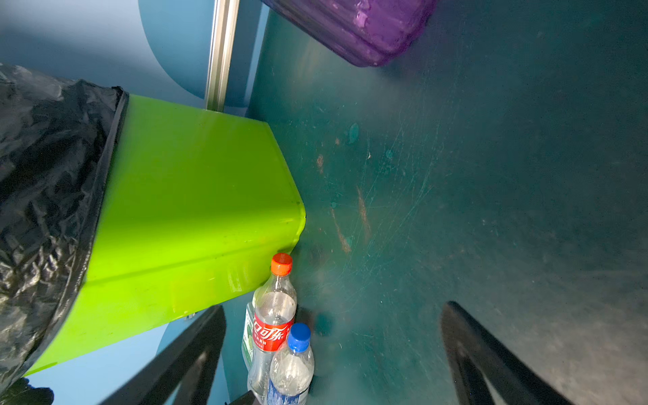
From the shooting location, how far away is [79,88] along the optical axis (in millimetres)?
258

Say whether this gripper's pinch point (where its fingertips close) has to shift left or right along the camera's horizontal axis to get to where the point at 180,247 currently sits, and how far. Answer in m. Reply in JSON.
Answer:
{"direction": "left", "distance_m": 0.151}

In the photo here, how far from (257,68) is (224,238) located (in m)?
0.350

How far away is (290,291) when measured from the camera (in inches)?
13.58

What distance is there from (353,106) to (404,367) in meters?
0.246

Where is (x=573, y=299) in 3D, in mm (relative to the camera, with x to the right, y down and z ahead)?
(134, 58, 123)

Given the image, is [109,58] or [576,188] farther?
[109,58]

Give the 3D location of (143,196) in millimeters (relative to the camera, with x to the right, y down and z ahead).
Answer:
(-185, 10, 231)

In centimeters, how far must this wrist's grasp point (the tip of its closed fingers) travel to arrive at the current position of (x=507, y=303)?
13.0

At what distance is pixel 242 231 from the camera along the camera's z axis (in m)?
0.278

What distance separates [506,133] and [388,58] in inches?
4.18

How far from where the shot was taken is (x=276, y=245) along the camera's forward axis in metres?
0.328

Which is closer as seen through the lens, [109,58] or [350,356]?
[350,356]

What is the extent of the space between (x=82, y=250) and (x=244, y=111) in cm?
39.4

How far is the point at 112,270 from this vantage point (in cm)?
20.6

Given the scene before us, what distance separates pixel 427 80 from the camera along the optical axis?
185mm

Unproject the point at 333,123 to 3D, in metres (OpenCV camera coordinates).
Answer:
(0.009, -0.072, 0.280)

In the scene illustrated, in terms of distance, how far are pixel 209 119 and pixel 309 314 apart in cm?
31.9

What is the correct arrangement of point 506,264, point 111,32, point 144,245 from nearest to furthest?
point 506,264
point 144,245
point 111,32

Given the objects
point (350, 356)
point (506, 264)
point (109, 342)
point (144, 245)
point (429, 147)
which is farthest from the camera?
point (109, 342)

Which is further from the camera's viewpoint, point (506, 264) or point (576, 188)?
point (506, 264)

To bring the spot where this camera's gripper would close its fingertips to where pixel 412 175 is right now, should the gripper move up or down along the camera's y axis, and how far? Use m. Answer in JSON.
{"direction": "up", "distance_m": 0.059}

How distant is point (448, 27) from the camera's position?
170 millimetres

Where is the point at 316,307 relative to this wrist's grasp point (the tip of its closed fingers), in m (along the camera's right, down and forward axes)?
(-0.012, 0.110, 0.224)

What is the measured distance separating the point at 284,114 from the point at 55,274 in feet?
0.996

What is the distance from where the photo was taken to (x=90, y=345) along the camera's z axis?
0.901 feet

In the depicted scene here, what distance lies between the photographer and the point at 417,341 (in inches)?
7.77
